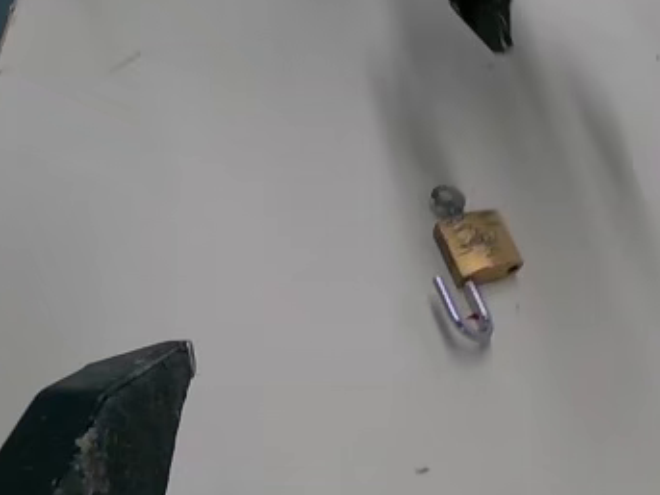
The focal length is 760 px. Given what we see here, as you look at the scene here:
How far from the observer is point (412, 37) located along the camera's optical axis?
1.010 ft

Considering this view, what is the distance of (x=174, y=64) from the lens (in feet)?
0.91

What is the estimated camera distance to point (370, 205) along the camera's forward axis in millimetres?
257

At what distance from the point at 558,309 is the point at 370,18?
0.14 metres

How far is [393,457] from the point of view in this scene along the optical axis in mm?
207

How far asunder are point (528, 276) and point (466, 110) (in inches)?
2.94

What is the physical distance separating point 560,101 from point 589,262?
7.8cm

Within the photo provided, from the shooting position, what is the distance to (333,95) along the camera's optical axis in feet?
0.93

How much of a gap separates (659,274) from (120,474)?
9.30 inches

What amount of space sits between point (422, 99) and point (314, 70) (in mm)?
42

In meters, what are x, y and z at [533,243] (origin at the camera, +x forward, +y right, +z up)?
(0.262, 0.071, 0.001)

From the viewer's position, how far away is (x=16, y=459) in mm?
68

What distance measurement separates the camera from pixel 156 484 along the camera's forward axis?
0.09 m

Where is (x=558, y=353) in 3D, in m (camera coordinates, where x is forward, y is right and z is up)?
(0.237, 0.073, -0.034)

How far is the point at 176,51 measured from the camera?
0.920 ft

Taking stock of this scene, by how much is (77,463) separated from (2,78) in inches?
8.89

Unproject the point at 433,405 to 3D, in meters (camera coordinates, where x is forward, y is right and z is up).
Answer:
(0.219, 0.031, -0.046)

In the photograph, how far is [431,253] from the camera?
251 millimetres
